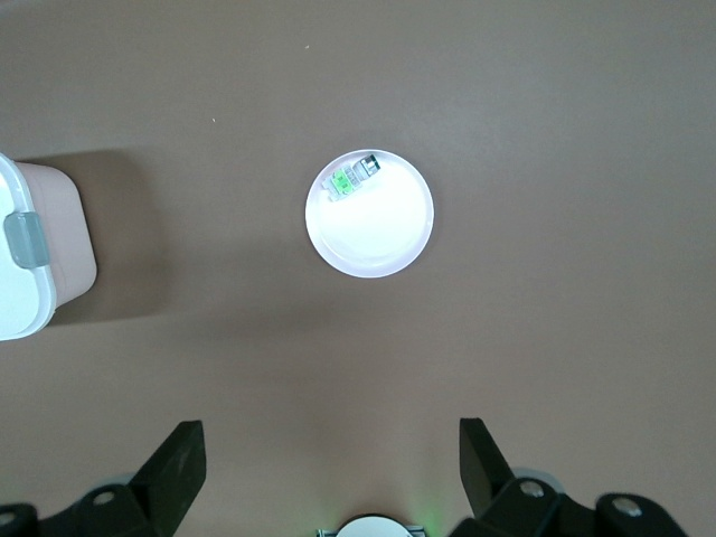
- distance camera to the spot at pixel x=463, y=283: 66.0 cm
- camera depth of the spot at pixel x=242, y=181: 63.8 cm
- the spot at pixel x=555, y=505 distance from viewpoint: 9.9 cm
